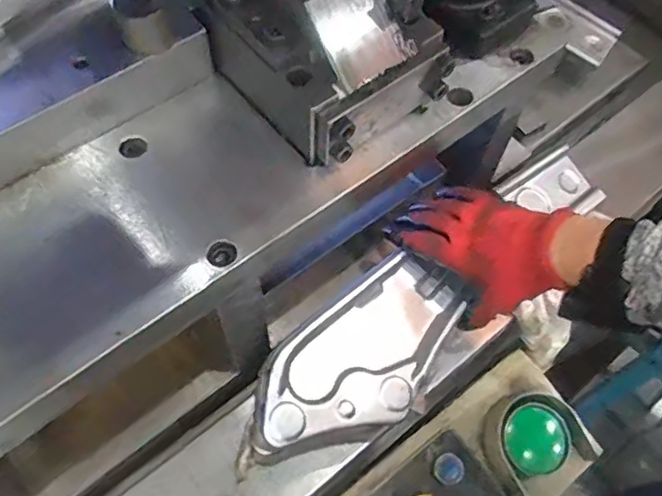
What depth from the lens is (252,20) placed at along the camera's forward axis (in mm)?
432

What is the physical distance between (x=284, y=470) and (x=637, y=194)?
0.65 m

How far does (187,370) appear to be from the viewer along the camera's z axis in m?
0.57

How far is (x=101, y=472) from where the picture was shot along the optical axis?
55.7cm

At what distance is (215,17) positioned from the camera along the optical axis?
0.45 meters

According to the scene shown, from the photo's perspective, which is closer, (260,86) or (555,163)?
(260,86)

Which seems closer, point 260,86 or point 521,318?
point 260,86

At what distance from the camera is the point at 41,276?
497 mm

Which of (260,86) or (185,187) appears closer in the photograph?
(260,86)

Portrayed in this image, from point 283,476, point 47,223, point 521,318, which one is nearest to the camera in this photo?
point 47,223

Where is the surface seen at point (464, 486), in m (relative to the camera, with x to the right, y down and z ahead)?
(0.133, 0.238, 0.601)

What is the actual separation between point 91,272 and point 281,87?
9.13 inches

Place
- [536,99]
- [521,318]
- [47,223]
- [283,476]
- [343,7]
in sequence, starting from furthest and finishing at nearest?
[536,99]
[521,318]
[283,476]
[47,223]
[343,7]

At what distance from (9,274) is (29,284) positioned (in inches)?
0.67

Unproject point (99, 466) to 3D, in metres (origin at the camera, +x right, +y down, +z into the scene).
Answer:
(-0.214, 0.202, 0.557)

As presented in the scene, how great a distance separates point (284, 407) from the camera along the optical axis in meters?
0.50

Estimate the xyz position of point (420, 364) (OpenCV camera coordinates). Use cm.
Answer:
(8.1, 10.5, 54.3)

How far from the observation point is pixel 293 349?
52.3 cm

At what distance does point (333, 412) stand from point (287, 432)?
43 millimetres

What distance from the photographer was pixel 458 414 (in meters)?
0.63

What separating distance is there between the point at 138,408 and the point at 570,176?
1.701ft

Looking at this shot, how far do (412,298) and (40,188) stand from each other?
0.34 m

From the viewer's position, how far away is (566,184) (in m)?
0.68
